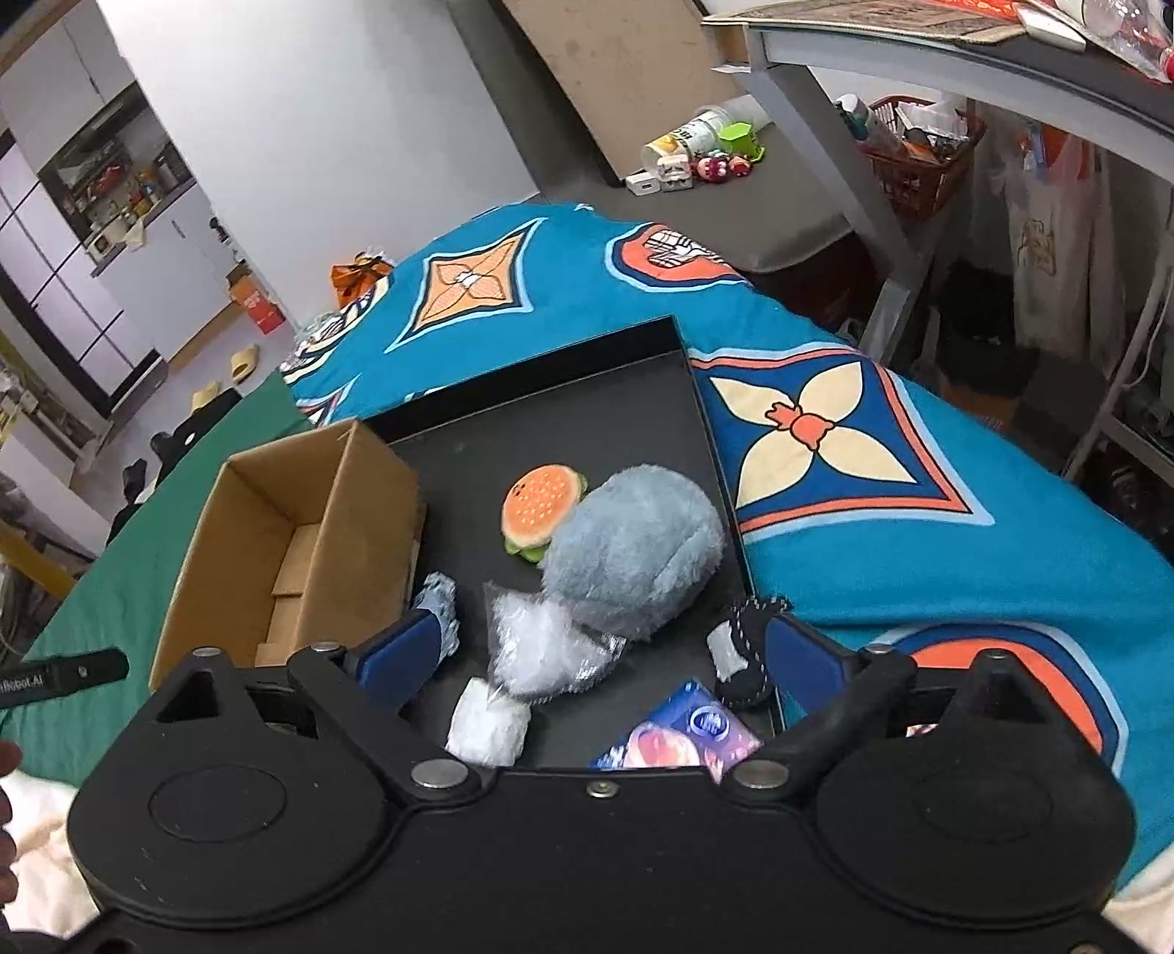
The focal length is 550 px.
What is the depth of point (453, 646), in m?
0.306
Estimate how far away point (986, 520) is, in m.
0.255
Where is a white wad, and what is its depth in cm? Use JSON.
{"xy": [489, 723], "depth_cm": 25.6}
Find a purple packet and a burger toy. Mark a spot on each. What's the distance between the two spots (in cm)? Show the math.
Purple packet: at (679, 737), depth ~ 23.5 cm
Burger toy: at (543, 509), depth ~ 32.0 cm
Gap in the image plane ~ 12.5 cm
Depth gap = 32.0 - 23.5 = 8.5 cm
Total distance = sqrt(gap in the image plane**2 + depth gap**2) = sqrt(12.5**2 + 8.5**2) = 15.1 cm
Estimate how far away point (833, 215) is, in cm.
51.0
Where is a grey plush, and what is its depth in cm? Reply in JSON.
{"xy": [630, 562], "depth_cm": 23.9}
